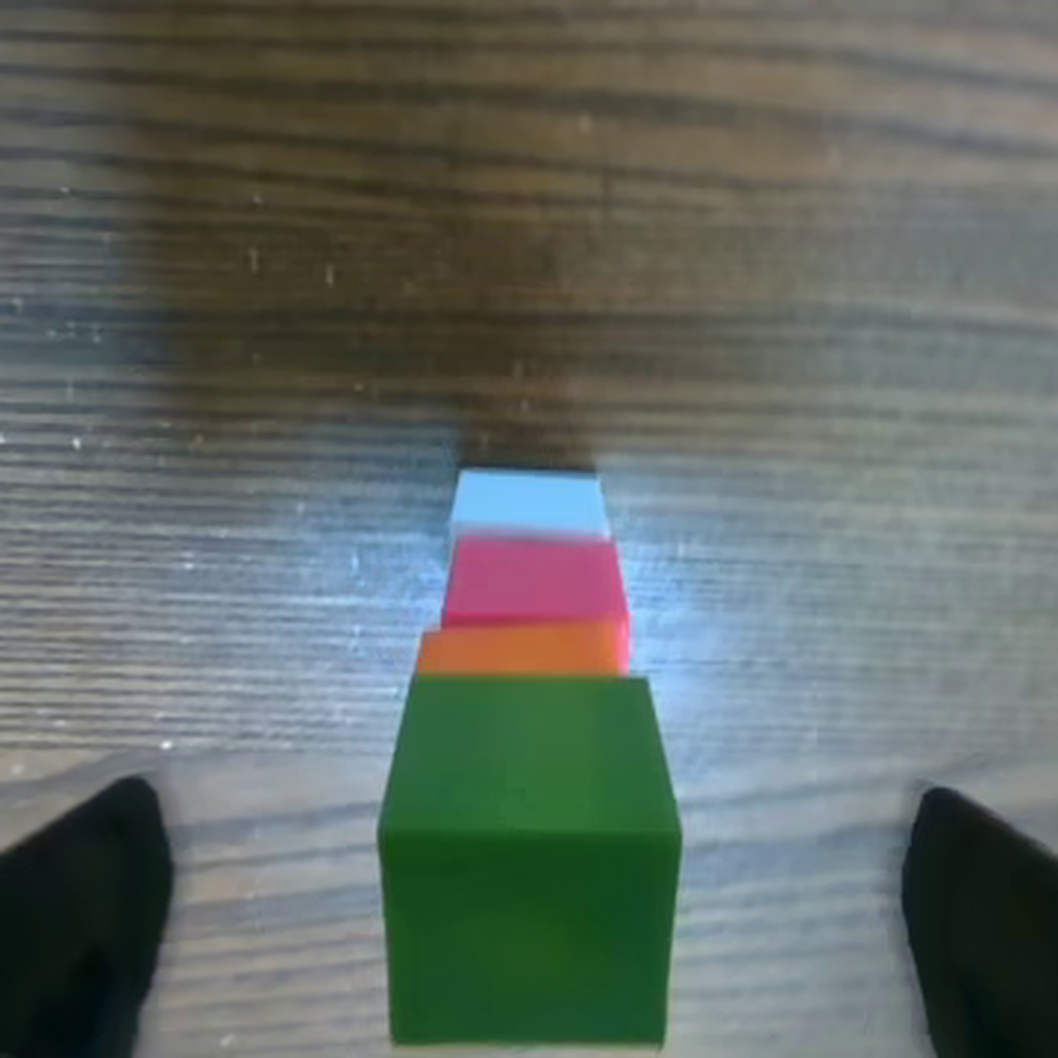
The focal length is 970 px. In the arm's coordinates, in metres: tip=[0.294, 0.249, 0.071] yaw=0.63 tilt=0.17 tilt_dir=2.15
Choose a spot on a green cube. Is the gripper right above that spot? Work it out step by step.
Green cube: at (533, 853)
Spot straight below the gripper: (533, 834)
Offset right in the picture ≈ 0.000 m
Offset up in the picture ≈ 0.009 m
Picture right, in the arm's axes = (cos(yaw), sin(yaw)) = (cos(0.63), sin(0.63)) = (0.808, 0.589)
Picture up, in the arm's axes = (-sin(yaw), cos(yaw)) = (-0.589, 0.808)
Move = offset right * picture right + offset up * picture up = 0.000 * (0.808, 0.589) + 0.009 * (-0.589, 0.808) = (-0.005, 0.007) m
Target = tip + move = (0.294, 0.249) + (-0.005, 0.007) = (0.289, 0.256) m
Distance to move = sqrt((-0.005)^2 + 0.007^2) = 0.009 m
Lined up (within 0.02 m)? 0.009 < 0.02, so yes
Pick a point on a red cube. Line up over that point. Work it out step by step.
Red cube: at (536, 577)
Spot straight below the gripper: (533, 834)
Offset right in the picture ≈ 0.000 m
Offset up in the picture ≈ 0.011 m
Picture right, in the arm's axes = (cos(yaw), sin(yaw)) = (cos(0.63), sin(0.63)) = (0.808, 0.589)
Picture up, in the arm's axes = (-sin(yaw), cos(yaw)) = (-0.589, 0.808)
Move = offset right * picture right + offset up * picture up = 0.000 * (0.808, 0.589) + 0.011 * (-0.589, 0.808) = (-0.006, 0.009) m
Target = tip + move = (0.294, 0.249) + (-0.006, 0.009) = (0.288, 0.258) m
Distance to move = sqrt((-0.006)^2 + 0.009^2) = 0.011 m
Lined up before moving (within 0.02 m)? 0.011 < 0.02, so yes
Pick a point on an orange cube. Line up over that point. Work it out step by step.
Orange cube: at (536, 648)
Spot straight below the gripper: (533, 834)
Offset right in the picture ≈ 0.000 m
Offset up in the picture ≈ 0.010 m
Picture right, in the arm's axes = (cos(yaw), sin(yaw)) = (cos(0.63), sin(0.63)) = (0.808, 0.589)
Picture up, in the arm's axes = (-sin(yaw), cos(yaw)) = (-0.589, 0.808)
Move = offset right * picture right + offset up * picture up = 0.000 * (0.808, 0.589) + 0.010 * (-0.589, 0.808) = (-0.006, 0.008) m
Target = tip + move = (0.294, 0.249) + (-0.006, 0.008) = (0.288, 0.257) m
Distance to move = sqrt((-0.006)^2 + 0.008^2) = 0.010 m
Lined up before moving (within 0.02 m)? 0.010 < 0.02, so yes
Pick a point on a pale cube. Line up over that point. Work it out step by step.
Pale cube: at (533, 506)
Spot straight below the gripper: (533, 834)
Offset right in the picture ≈ -0.001 m
Offset up in the picture ≈ 0.014 m
Picture right, in the arm's axes = (cos(yaw), sin(yaw)) = (cos(0.63), sin(0.63)) = (0.808, 0.589)
Picture up, in the arm's axes = (-sin(yaw), cos(yaw)) = (-0.589, 0.808)
Move = offset right * picture right + offset up * picture up = -0.001 * (0.808, 0.589) + 0.014 * (-0.589, 0.808) = (-0.009, 0.011) m
Target = tip + move = (0.294, 0.249) + (-0.009, 0.011) = (0.285, 0.260) m
Distance to move = sqrt((-0.009)^2 + 0.011^2) = 0.014 m
Lined up before moving (within 0.02 m)? 0.014 < 0.02, so yes
